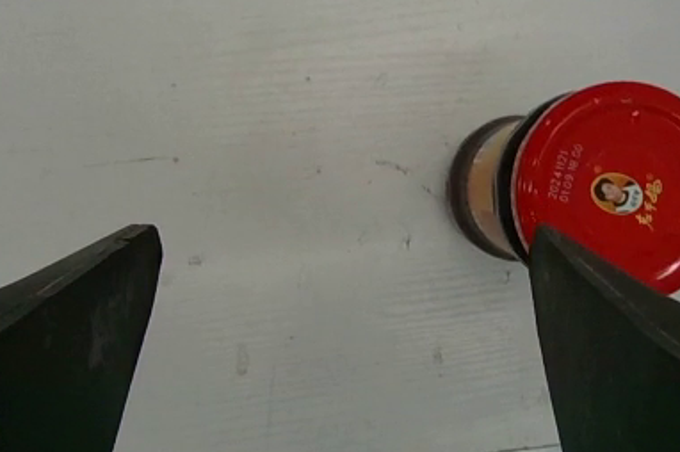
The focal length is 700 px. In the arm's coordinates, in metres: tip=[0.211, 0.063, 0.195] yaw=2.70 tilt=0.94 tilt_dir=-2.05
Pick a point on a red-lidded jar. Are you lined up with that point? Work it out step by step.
Red-lidded jar: pixel (618, 166)
Where the gripper would land if lowered straight down: (342, 223)
Error right in the image ≈ 0.080 m
Error up in the image ≈ 0.021 m
Image right, in the arm's axes = (cos(yaw), sin(yaw)) = (cos(2.70), sin(2.70)) = (-0.904, 0.427)
Image up, in the arm's axes = (-sin(yaw), cos(yaw)) = (-0.427, -0.904)
Move = error right × image right + error up × image up = 0.080 × (-0.904, 0.427) + 0.021 × (-0.427, -0.904) = (-0.081, 0.015) m
New position = tip + move = (0.211, 0.063) + (-0.081, 0.015) = (0.130, 0.078) m
Length of the move = √((-0.081)² + 0.015²) = 0.082 m
Lined up (within 0.02 m)? 0.082 ≥ 0.02, so no
